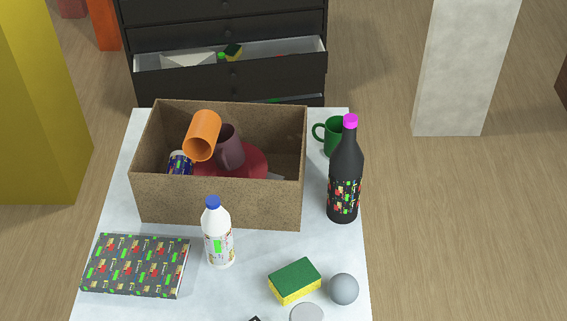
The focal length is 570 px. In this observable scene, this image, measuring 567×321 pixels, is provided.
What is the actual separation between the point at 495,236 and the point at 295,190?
1.249 meters

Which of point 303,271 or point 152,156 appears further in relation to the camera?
point 152,156

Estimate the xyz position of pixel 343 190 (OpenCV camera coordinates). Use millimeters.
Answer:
(133, 68, 1281)

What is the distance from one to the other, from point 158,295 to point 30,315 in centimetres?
99.8

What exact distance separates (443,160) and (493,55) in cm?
48.7

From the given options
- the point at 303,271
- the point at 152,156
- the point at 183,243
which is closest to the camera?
the point at 303,271

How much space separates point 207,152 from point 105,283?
1.179 feet

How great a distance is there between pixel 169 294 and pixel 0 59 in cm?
108.6

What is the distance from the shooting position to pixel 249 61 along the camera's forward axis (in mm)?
2365

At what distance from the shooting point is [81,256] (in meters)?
2.150

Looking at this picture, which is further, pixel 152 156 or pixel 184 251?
pixel 152 156

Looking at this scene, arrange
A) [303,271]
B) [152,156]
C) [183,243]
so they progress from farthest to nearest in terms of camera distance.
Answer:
[152,156], [183,243], [303,271]

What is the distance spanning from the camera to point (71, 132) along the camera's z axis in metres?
2.301

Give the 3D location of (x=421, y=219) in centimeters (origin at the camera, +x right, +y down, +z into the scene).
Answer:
(54.2, 23.2, 225.6)

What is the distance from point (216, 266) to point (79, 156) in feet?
4.375

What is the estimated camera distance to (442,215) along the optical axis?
2.270 meters

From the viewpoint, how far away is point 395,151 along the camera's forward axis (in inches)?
99.58

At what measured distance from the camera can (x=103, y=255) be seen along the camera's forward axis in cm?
128.2

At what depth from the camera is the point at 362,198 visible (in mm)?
2336

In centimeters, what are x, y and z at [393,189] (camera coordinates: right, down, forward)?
(45.4, 12.0, 237.0)

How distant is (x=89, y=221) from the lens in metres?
2.268

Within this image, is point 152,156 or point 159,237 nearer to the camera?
point 159,237

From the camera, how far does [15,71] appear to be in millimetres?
1862
